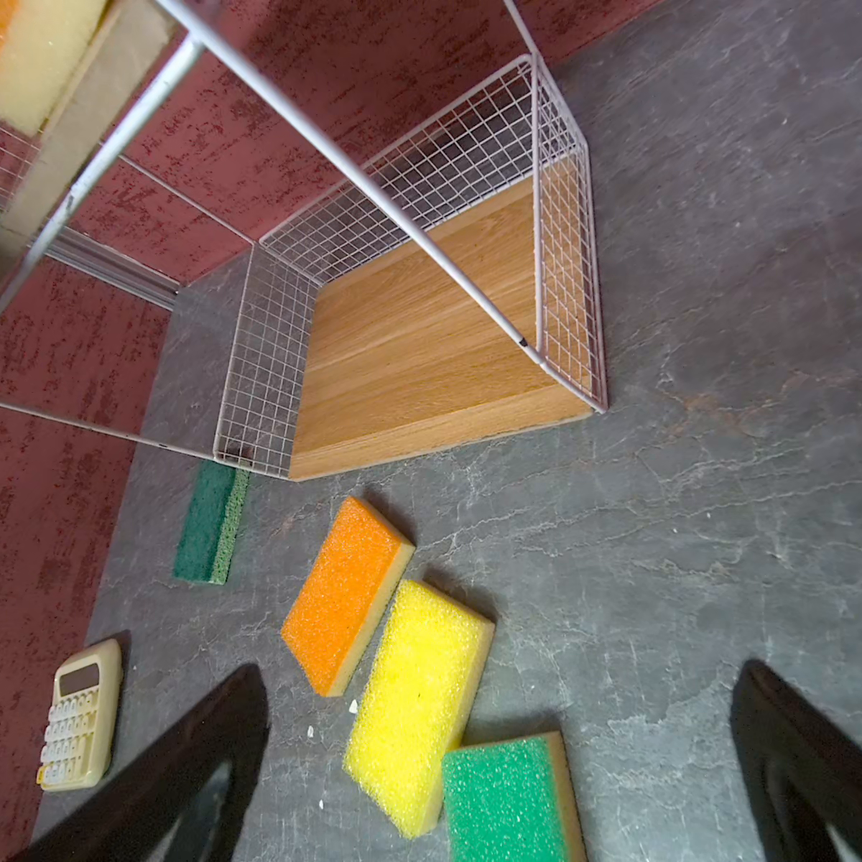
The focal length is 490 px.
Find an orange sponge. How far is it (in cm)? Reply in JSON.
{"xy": [363, 558], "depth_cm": 35.0}
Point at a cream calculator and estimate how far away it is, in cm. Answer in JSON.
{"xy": [76, 756], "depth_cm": 49.9}
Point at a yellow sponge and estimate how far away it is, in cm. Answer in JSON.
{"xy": [435, 644], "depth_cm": 29.6}
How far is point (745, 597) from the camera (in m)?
0.229
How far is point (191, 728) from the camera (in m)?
0.076
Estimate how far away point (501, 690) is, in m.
0.287
